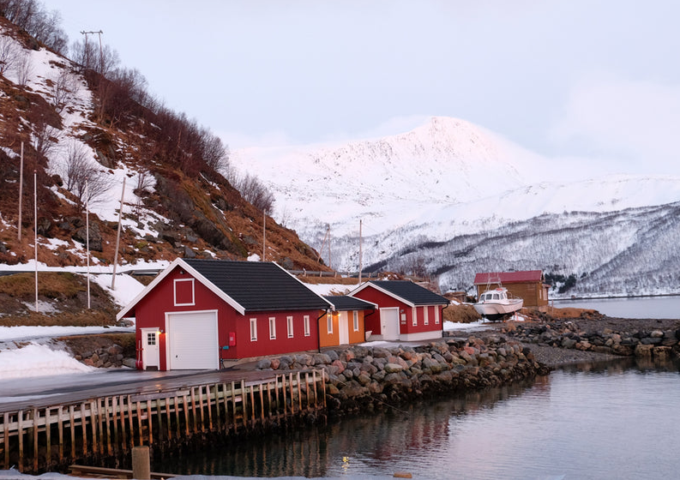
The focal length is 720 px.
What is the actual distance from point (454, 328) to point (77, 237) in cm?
3673

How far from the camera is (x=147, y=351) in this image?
1453 inches

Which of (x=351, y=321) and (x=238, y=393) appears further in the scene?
(x=351, y=321)

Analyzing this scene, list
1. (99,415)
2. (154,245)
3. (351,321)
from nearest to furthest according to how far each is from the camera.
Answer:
(99,415) < (351,321) < (154,245)

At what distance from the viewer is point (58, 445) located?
2113 cm

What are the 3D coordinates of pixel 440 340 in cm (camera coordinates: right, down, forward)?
(716, 719, 5153)

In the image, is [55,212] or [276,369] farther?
[55,212]

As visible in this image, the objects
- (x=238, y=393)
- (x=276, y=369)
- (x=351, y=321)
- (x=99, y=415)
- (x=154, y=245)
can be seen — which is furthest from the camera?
(x=154, y=245)

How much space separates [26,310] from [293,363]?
1957 cm

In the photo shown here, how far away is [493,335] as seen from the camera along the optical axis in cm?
5750

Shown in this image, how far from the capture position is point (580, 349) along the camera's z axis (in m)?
61.6

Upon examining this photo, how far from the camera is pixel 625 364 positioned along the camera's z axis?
176 feet

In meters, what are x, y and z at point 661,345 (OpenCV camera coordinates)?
(27.19, 8.96, 61.05)

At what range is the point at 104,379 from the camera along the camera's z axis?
31775 millimetres

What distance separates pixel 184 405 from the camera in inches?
974

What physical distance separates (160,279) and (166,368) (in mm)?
4498

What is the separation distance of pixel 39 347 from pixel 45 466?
16.4 meters

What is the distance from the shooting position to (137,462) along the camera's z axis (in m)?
14.7

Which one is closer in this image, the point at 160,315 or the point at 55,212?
the point at 160,315

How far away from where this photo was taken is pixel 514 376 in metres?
44.6

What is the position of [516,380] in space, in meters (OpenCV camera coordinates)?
(10.84, 8.61, 44.31)

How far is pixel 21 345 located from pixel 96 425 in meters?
15.2

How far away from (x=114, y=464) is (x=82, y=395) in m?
4.13
